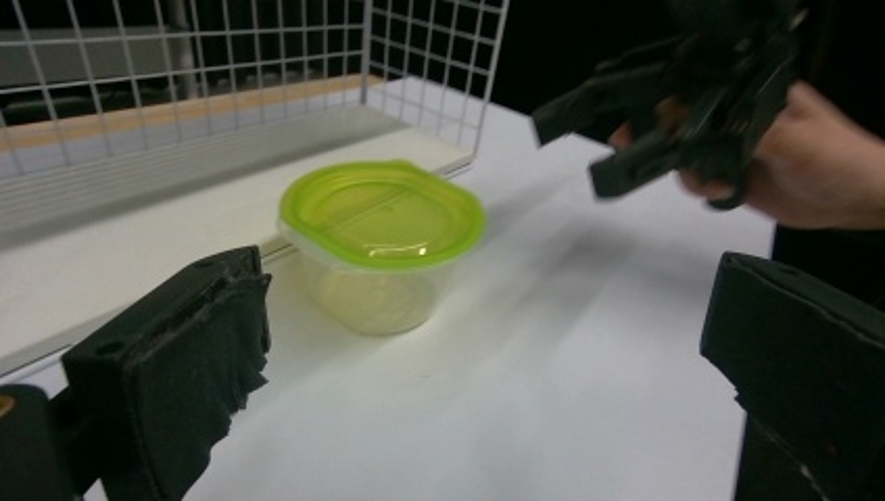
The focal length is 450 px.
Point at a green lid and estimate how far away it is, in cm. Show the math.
Pixel: (378, 211)
Opposite edges: (280, 215), (483, 215)
Size in the image = 483 - 280 = 203 px
True size: about 10.5 cm
Depth = focal length * true size / size in the image = 450 * 10.5 / 203 = 23.3 cm
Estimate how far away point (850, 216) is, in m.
0.268
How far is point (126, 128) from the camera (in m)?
0.383
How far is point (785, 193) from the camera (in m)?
0.277
